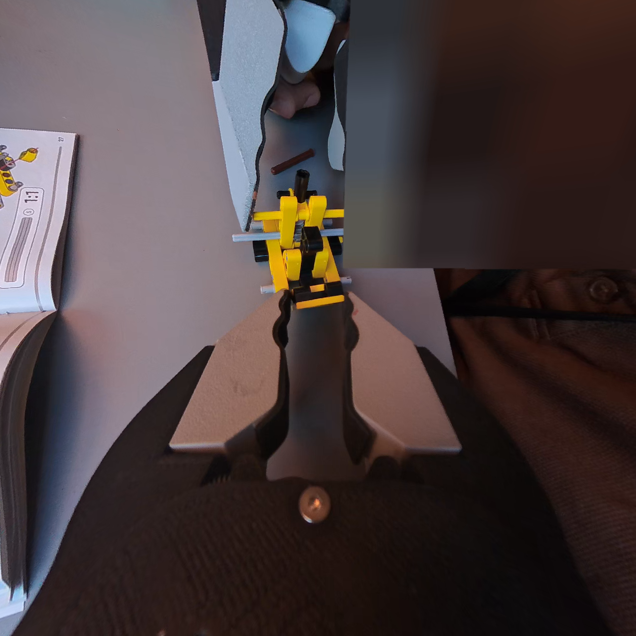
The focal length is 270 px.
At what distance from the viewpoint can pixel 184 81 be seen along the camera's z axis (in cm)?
20.6

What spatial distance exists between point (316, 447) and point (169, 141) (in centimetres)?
22.1

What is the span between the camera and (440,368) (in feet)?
0.28

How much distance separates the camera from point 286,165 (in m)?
0.20

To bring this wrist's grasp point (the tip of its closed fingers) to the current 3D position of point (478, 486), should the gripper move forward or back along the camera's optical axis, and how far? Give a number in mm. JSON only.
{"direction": "back", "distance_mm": 96}

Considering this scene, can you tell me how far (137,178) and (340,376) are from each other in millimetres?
178

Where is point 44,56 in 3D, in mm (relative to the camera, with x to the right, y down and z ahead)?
(-188, -180, 183)

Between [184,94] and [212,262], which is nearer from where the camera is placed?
[212,262]

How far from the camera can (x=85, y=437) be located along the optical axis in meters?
0.12

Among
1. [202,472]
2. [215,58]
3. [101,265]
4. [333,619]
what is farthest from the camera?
[101,265]

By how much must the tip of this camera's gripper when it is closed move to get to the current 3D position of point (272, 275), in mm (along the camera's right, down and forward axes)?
(-28, -11, 10)

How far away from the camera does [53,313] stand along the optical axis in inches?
5.19

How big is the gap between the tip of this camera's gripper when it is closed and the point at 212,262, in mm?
68

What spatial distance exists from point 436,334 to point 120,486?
0.18 metres

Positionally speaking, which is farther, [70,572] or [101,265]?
[101,265]

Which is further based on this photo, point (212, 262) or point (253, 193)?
point (212, 262)

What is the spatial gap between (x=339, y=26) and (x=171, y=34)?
0.523 feet

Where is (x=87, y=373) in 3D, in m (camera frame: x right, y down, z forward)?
(-0.112, 0.027, 0.129)

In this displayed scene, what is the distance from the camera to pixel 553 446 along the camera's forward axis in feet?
0.48

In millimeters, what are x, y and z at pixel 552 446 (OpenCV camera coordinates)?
(128, 71, 146)

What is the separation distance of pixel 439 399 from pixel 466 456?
1.6cm

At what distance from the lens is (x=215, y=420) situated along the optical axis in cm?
6.9

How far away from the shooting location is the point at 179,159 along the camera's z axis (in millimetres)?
182

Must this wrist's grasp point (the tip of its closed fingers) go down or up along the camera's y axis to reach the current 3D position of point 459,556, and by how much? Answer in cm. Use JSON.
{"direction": "down", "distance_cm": 5.4}

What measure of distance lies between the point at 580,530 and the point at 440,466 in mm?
138

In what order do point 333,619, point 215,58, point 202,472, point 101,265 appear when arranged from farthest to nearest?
point 101,265 > point 215,58 > point 202,472 > point 333,619

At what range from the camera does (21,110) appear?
166 millimetres
